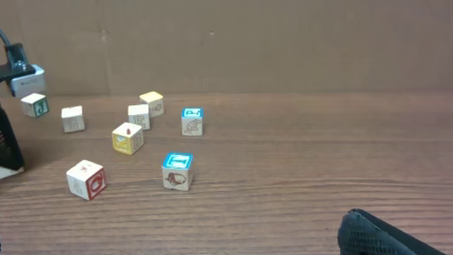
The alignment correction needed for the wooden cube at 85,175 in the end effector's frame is 10.3 centimeters to the left and 16.1 centimeters down.
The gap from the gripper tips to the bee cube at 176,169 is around 29.1 centimeters.
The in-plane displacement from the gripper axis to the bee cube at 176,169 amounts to 0.2 centimeters to the left and 15.7 centimeters down.
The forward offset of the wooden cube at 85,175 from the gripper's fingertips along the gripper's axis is 23.8 centimeters.
